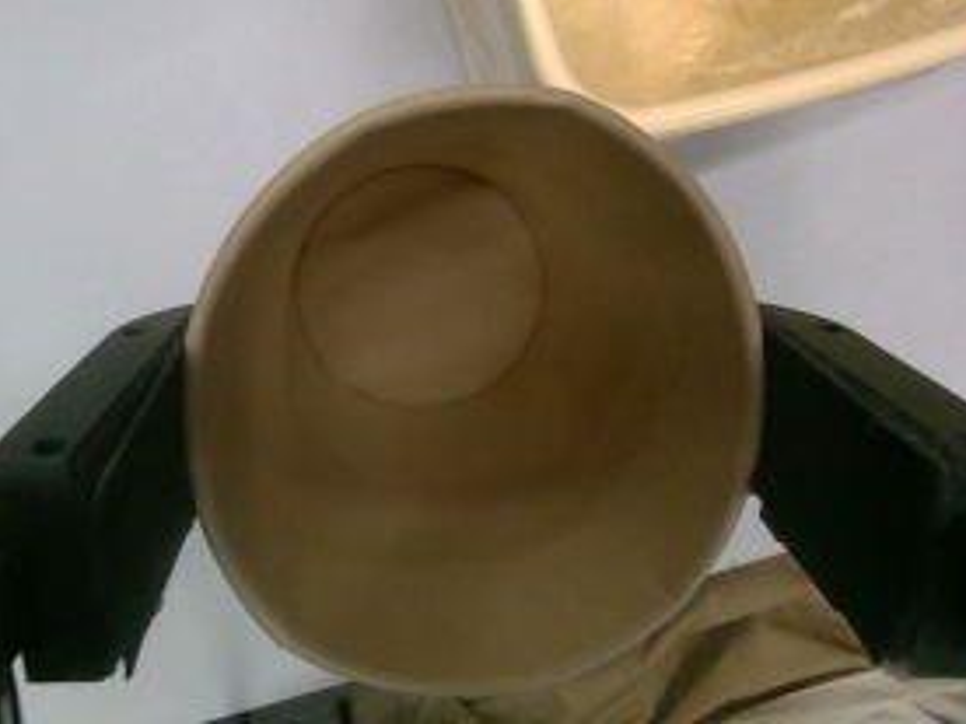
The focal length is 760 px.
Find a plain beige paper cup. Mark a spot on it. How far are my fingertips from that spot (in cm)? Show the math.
Where the fingertips would meet: at (464, 355), depth ≈ 11.4 cm
Plain beige paper cup: at (474, 330), depth ≈ 16.2 cm
Forward = object depth − fingertip depth = 16.2 − 11.4 = 4.8 cm
Right of the fingertips ≈ 0.6 cm
Down from the fingertips ≈ -0.2 cm
Distance = √(forward² + right² + down²) = √(4.8² + 0.6² + (-0.2)²) = 4.8 cm
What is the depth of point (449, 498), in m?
0.120
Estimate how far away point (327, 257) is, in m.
0.158
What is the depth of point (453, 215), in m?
0.154
